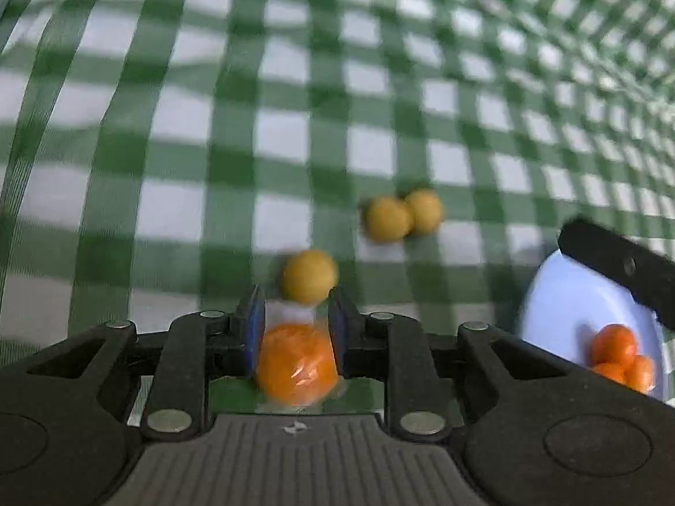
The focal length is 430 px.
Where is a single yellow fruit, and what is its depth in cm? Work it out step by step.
Position in the image: (310, 276)
Edge pixels: (281, 274), (338, 281)
Apparent size = sqrt((338 - 281)^2 + (281 - 274)^2) = 57 px
Actual size: about 2.9 cm
Distance = focal length * actual size / apparent size = 430 * 2.9 / 57 = 21.9 cm
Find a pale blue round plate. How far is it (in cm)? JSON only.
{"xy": [570, 309], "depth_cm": 26.4}
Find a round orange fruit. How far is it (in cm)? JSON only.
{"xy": [297, 362], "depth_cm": 16.8}
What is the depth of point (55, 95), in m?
0.216
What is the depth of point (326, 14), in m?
0.324
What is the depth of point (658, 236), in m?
0.358
